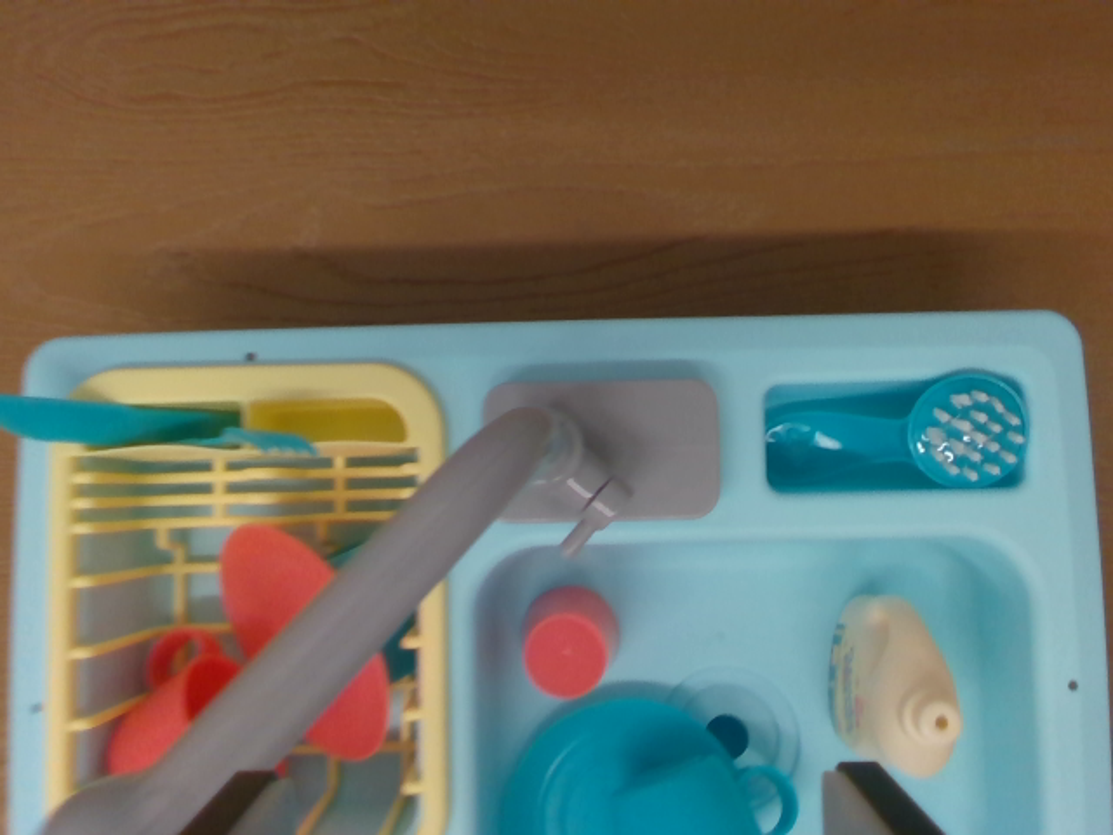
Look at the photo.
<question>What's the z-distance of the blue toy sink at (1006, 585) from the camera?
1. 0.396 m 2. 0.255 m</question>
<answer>1. 0.396 m</answer>
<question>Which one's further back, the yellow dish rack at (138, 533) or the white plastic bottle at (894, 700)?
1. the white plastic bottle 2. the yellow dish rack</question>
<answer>2. the yellow dish rack</answer>
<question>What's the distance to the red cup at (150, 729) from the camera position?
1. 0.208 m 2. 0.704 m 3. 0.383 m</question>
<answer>3. 0.383 m</answer>
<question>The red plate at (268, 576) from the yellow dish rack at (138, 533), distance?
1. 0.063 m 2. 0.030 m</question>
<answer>1. 0.063 m</answer>
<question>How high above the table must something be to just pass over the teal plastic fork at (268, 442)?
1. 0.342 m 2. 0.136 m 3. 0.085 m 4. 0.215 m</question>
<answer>2. 0.136 m</answer>
